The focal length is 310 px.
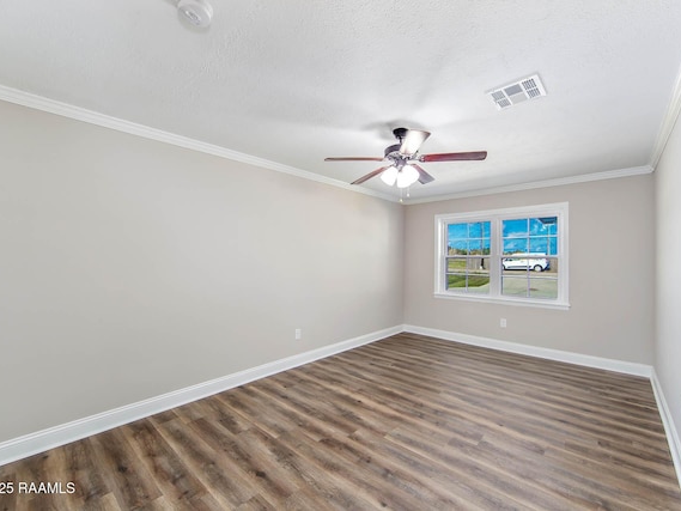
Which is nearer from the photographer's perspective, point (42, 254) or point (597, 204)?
point (42, 254)

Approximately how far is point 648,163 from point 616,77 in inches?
94.8

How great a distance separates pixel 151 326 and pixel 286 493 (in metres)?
1.93

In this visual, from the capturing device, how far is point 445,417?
278 cm

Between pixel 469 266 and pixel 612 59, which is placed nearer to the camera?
pixel 612 59

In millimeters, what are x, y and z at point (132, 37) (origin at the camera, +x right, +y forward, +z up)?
(-1112, 1735, 1169)

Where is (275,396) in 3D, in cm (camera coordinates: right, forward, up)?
(-65, 326, -145)

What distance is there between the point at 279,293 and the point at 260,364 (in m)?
0.86

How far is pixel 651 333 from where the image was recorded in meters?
3.60

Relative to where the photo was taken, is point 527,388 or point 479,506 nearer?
point 479,506

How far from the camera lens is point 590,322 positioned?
399 centimetres

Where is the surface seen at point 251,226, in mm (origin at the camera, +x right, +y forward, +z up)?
(-1011, 3672, 330)

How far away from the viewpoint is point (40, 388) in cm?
243

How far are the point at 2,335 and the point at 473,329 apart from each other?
5349 mm

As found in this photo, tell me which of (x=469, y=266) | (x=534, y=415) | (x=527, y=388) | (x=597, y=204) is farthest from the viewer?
(x=469, y=266)

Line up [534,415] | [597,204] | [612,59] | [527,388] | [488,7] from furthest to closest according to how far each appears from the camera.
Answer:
[597,204] > [527,388] > [534,415] > [612,59] > [488,7]

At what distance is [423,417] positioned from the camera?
2794mm

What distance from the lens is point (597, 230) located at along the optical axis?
13.0 feet

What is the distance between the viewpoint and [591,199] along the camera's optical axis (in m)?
4.01

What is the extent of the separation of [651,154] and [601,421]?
278 cm

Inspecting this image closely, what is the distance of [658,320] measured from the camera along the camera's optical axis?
3190mm

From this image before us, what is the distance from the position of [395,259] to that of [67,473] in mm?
4797

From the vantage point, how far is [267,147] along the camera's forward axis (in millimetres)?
3323
